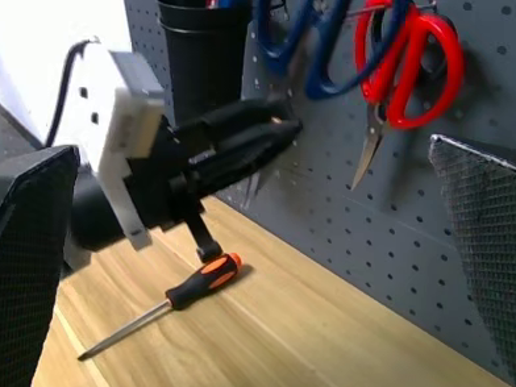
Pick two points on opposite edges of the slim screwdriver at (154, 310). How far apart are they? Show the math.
Physical size ≈ 18.2 cm
Endpoints: (77, 357), (240, 260)
Size in the image = √((240 - 77)² + (357 - 260)²) = 190 px
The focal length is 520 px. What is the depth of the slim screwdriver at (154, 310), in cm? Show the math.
Depth = focal length · physical size / size in the image = 520 · 18.2 / 190 = 49.8 cm
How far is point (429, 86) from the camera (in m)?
0.35
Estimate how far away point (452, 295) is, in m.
0.43
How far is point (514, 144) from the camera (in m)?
0.33
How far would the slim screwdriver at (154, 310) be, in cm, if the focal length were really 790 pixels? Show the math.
Depth = focal length · physical size / size in the image = 790 · 18.2 / 190 = 75.7 cm
